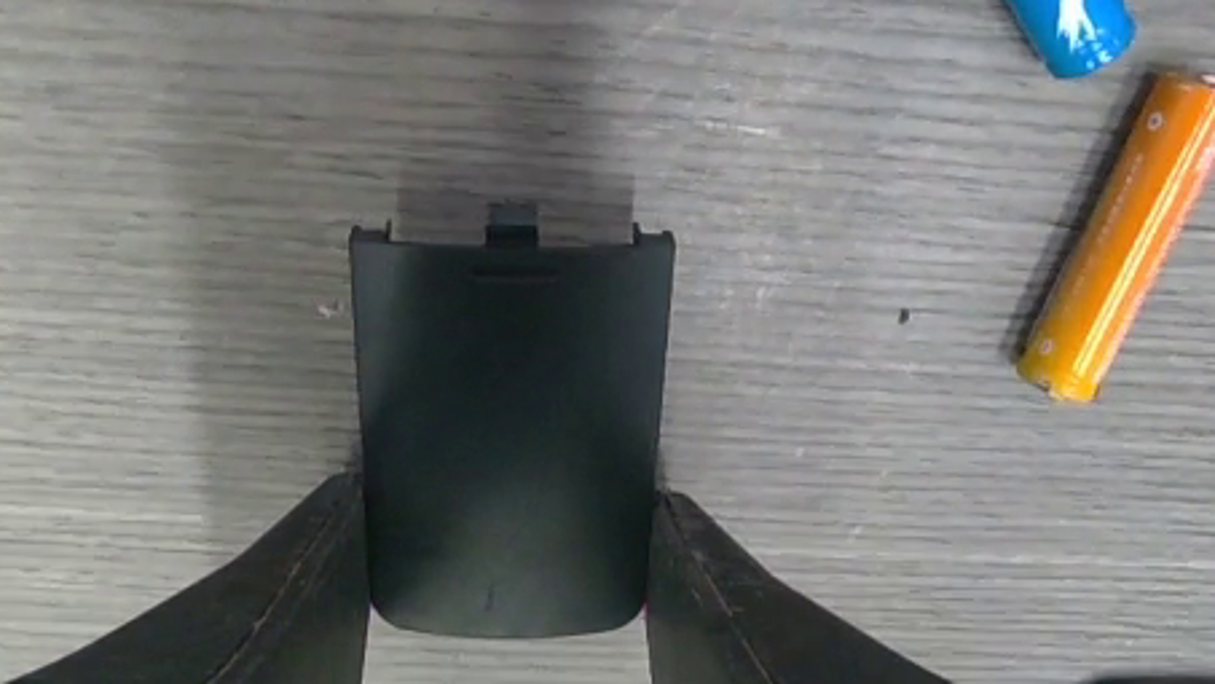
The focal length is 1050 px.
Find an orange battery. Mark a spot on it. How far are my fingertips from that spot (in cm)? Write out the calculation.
Where the fingertips would meet: pixel (507, 509), depth ≈ 14.9 cm
Orange battery: pixel (1186, 122), depth ≈ 12.5 cm
Ahead = object depth − fingertip depth = 12.5 − 14.9 = -2.4 cm
Right of the fingertips ≈ 8.2 cm
Down from the fingertips ≈ -4.9 cm
Straight-line distance = √(ahead² + right² + down²) = √((-2.4)² + 8.2² + (-4.9)²) = 9.8 cm
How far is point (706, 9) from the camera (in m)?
0.12
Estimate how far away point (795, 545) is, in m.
0.16
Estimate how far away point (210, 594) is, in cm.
10.0
